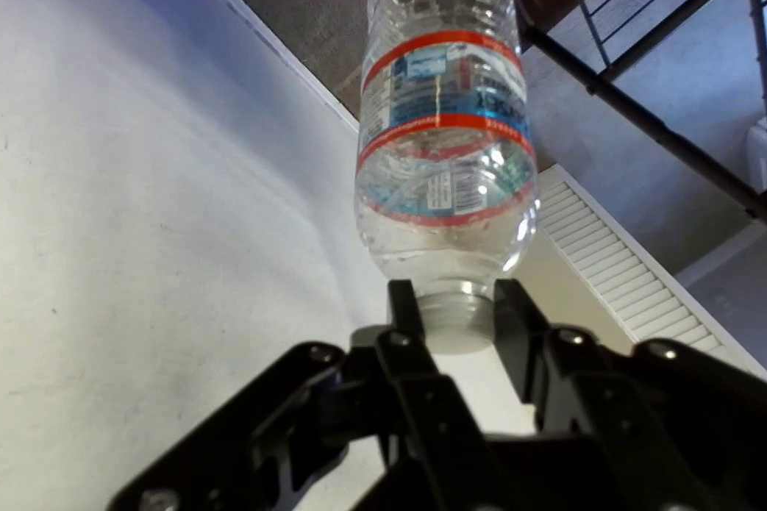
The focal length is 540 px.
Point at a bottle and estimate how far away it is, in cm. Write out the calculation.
Position in the image: (446, 162)
Opposite edges: (357, 167), (536, 167)
Apparent span = 536 - 357 = 179 px
Physical span ≈ 6.1 cm
Distance from the camera = focal length × physical span / apparent span = 540 × 6.1 / 179 = 18.4 cm
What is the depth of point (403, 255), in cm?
17.7
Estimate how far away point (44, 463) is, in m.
0.196
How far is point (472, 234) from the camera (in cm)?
17.1
